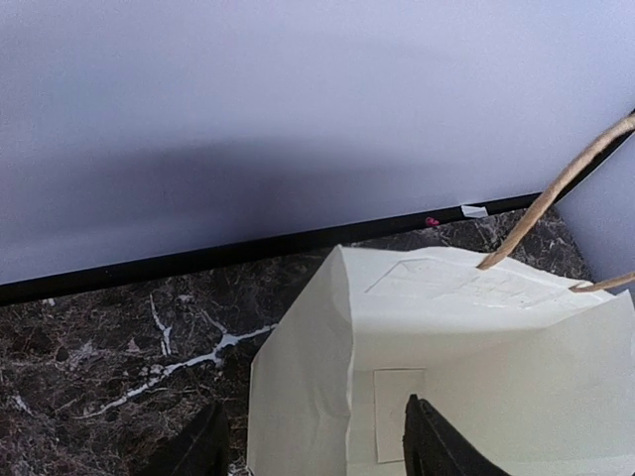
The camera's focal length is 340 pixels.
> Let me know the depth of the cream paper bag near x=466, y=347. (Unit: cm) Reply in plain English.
The cream paper bag near x=466, y=347 has a depth from the camera of 27.0 centimetres.
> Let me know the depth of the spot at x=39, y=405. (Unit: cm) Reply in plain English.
The spot at x=39, y=405 has a depth from the camera of 25.0 centimetres.
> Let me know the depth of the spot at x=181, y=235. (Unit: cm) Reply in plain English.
The spot at x=181, y=235 has a depth from the camera of 36.1 centimetres.
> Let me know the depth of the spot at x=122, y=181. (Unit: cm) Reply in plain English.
The spot at x=122, y=181 has a depth from the camera of 26.0 centimetres.
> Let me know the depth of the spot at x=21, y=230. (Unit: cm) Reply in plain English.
The spot at x=21, y=230 has a depth from the camera of 24.9 centimetres.
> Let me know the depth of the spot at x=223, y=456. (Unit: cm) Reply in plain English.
The spot at x=223, y=456 has a depth from the camera of 6.8 centimetres.
